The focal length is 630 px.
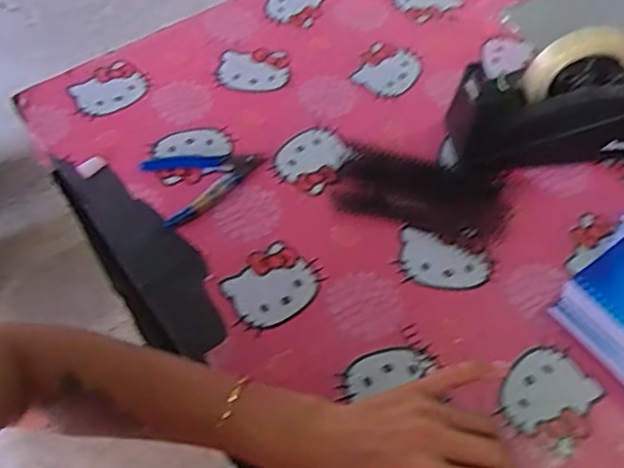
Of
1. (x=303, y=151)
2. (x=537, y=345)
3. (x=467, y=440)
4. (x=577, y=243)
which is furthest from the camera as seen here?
(x=303, y=151)

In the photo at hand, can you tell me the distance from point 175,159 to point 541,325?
0.398 meters

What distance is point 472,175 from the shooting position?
0.633 meters

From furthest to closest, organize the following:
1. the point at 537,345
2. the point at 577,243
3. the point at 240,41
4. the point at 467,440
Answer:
1. the point at 240,41
2. the point at 577,243
3. the point at 537,345
4. the point at 467,440

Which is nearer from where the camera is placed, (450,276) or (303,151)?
(450,276)

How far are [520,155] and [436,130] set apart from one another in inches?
3.85

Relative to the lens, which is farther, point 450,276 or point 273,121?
point 273,121

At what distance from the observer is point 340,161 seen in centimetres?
66.1

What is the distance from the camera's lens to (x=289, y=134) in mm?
684

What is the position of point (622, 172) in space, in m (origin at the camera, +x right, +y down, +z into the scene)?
(0.328, -0.065, 0.651)

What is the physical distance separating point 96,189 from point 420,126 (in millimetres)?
349

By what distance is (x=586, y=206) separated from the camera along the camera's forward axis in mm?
629

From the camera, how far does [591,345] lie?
52.2 centimetres

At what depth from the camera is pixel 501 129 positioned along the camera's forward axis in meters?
0.601

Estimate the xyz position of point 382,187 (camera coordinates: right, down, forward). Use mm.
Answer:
(72, -48, 637)

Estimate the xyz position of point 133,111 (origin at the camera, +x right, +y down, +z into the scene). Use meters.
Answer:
(-0.198, -0.137, 0.706)

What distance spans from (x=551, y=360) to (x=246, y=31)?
527 millimetres

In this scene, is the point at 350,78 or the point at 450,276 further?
the point at 350,78

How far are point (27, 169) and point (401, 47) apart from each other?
149.4 cm

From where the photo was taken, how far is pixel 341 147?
0.673 metres

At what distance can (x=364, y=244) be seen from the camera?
60.3cm

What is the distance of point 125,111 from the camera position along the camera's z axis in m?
0.705

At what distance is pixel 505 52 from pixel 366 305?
387mm
